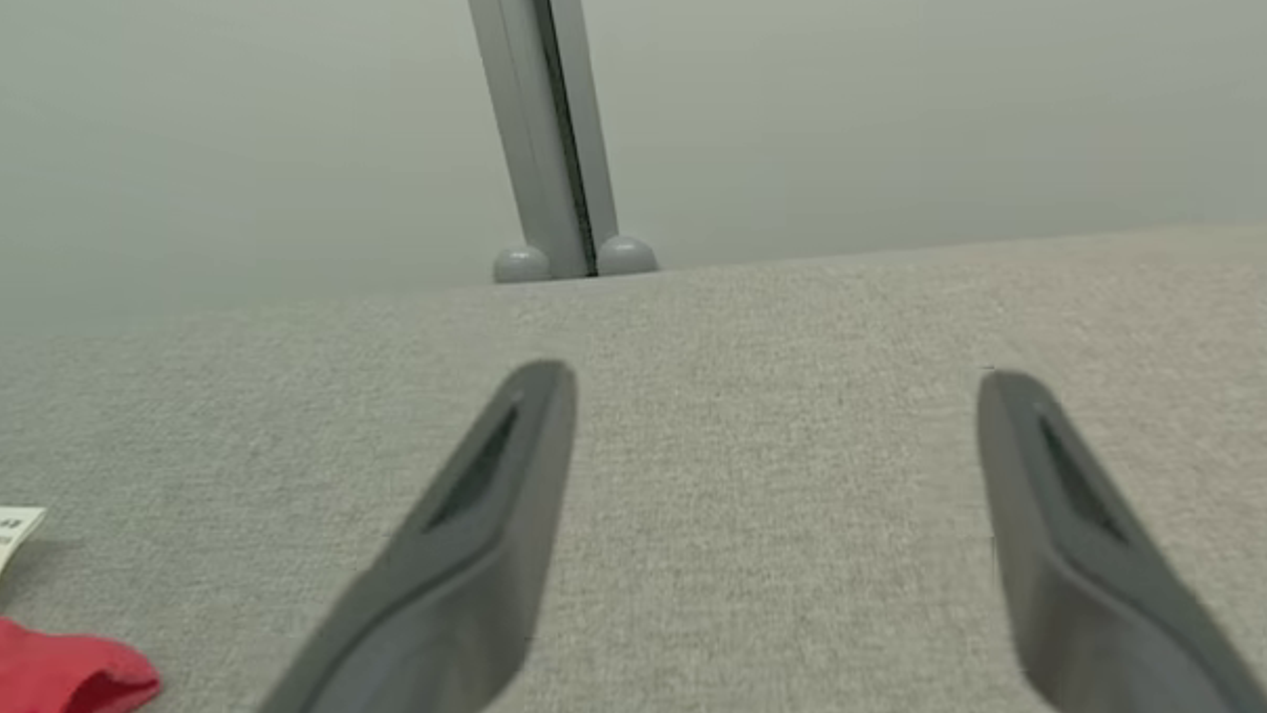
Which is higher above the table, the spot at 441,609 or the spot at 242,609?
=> spot at 441,609
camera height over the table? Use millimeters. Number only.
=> 169
